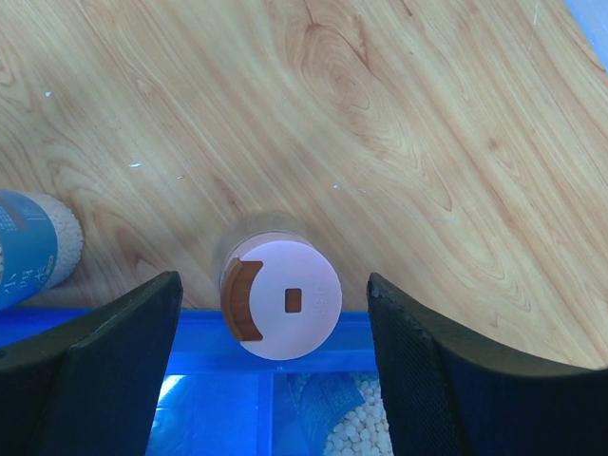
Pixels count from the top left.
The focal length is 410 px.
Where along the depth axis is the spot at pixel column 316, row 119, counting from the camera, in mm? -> The camera is 261 millimetres from the spot at pixel column 316, row 119.
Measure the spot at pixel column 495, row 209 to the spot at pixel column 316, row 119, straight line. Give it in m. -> Looks like 0.138 metres.
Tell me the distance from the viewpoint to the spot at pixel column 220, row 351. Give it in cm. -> It's 17.8 centimetres away.
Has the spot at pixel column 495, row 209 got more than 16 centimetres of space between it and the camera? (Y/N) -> Y
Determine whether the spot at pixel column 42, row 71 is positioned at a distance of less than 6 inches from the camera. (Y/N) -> N
